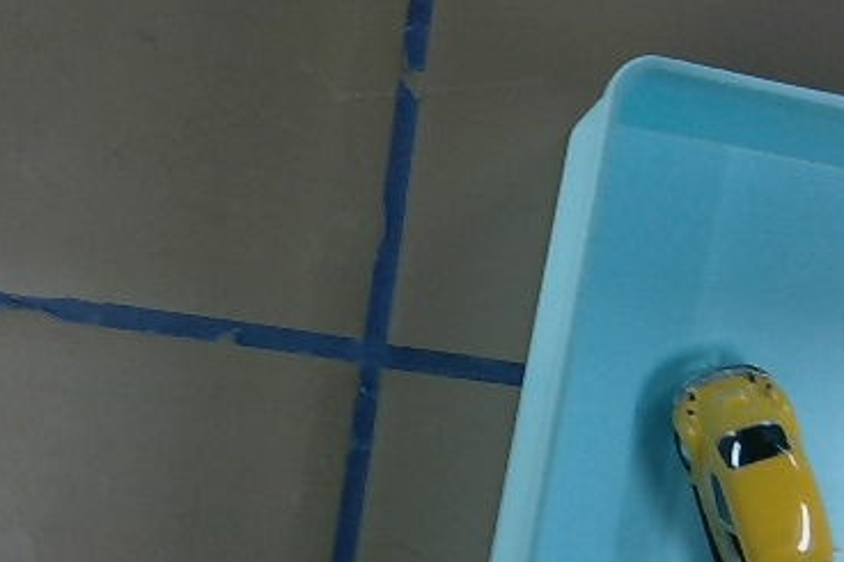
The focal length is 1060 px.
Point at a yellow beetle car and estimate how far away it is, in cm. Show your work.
Position in the image: (737, 432)
Endpoints: (704, 528), (818, 493)
Apparent size = sqrt((818 - 704)^2 + (528 - 493)^2) = 119 px
Physical size: about 4.8 cm
Depth = focal length * physical size / apparent size = 1060 * 4.8 / 119 = 42.8 cm
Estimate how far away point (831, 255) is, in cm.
45.4
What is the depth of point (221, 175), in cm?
43.7
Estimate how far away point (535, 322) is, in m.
0.449
